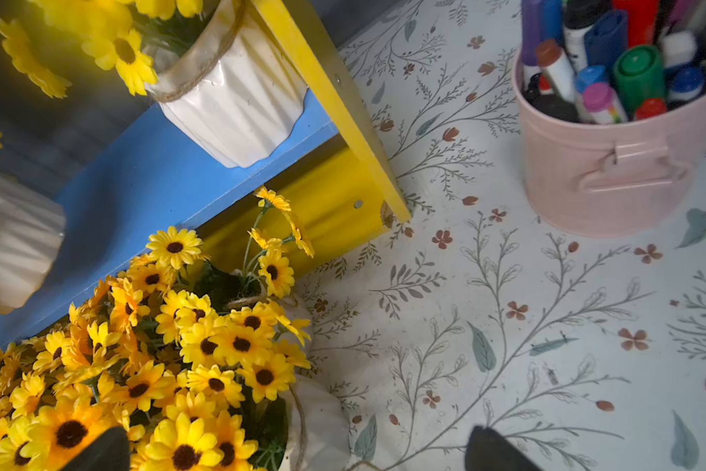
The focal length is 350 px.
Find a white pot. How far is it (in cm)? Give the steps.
Position in the image: (241, 108)
Opposite edges: (194, 44), (292, 127)
Apparent size = √((292 - 194)² + (127 - 44)²) = 128 px
Actual size ≈ 7.7 cm
Depth = focal length · actual size / apparent size = 350 · 7.7 / 128 = 21.1 cm
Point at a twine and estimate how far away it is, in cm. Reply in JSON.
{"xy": [161, 97], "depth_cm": 21.6}
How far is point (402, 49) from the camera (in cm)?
42.6
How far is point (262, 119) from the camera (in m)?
0.230
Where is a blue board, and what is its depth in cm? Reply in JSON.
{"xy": [155, 184], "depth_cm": 33.4}
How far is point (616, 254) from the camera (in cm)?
23.7
